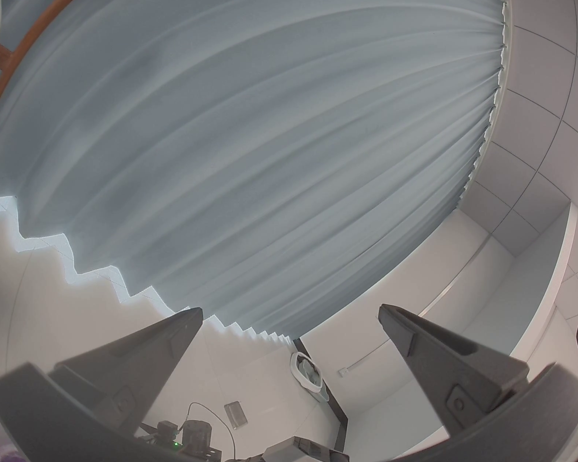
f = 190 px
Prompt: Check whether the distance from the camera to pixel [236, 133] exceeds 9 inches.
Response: Yes.

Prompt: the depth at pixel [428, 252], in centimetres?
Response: It's roughly 197.8 centimetres from the lens.

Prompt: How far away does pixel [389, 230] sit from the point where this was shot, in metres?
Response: About 1.221 metres from the camera.

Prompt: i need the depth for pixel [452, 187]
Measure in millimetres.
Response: The camera is 1411 millimetres from pixel [452, 187].

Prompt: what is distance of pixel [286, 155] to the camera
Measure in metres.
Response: 0.559 metres or so.

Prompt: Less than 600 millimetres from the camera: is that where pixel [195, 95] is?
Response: Yes.

